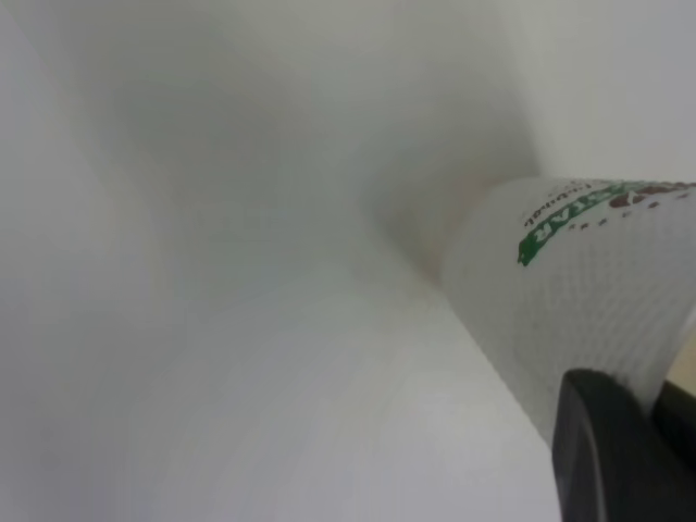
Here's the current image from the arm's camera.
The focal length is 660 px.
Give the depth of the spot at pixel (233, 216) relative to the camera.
approximately 25.1 cm

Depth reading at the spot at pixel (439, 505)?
approximately 29.0 cm

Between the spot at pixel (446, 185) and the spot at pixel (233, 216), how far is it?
approximately 8.4 cm

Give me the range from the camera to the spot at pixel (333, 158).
approximately 25.3 cm

